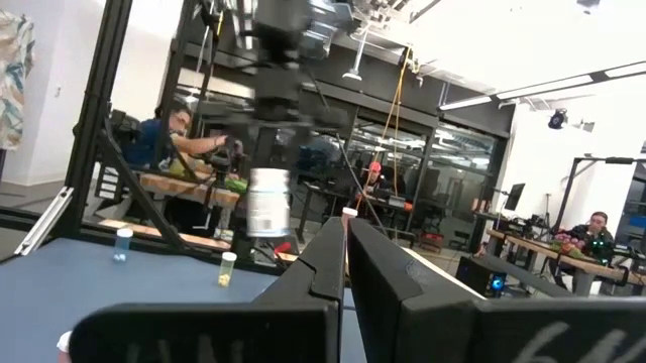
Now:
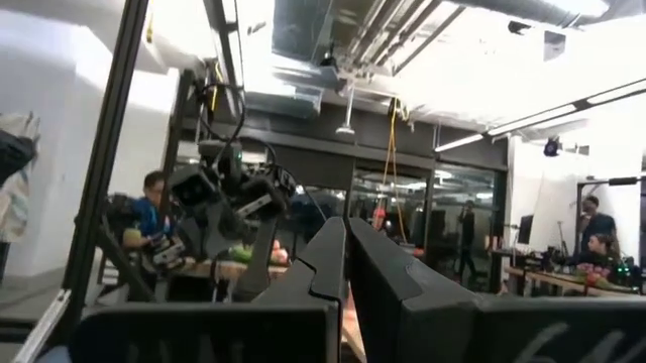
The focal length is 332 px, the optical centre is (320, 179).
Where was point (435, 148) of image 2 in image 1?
[440, 106]
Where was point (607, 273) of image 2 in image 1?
[581, 245]
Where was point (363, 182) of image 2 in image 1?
[363, 133]
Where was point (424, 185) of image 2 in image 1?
[423, 143]
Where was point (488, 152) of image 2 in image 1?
[492, 117]
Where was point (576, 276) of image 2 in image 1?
[553, 245]
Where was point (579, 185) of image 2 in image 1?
[576, 159]
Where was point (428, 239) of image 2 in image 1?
[418, 196]
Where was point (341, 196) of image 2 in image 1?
[339, 144]
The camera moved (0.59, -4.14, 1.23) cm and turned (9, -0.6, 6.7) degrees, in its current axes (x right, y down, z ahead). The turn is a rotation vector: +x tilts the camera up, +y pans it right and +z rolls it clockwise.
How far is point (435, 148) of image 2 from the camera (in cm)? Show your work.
Match in image 1: (440, 106)
Lens distortion: small
With the camera's turn undone = (440, 106) rotated by (-9, 0.6, -6.7) degrees = (435, 146)
Disparity in y = 146 - 148 = -2 px, too small to triangulate
Estimated depth ≈ 473.8 cm
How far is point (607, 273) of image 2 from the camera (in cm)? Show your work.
Match in image 1: (581, 245)
Lens distortion: small
With the camera's turn undone = (581, 245) rotated by (-9, 0.6, -6.7) degrees = (606, 269)
Disparity in y = 269 - 273 = -4 px, too small to triangulate
Estimated depth ≈ 275.8 cm
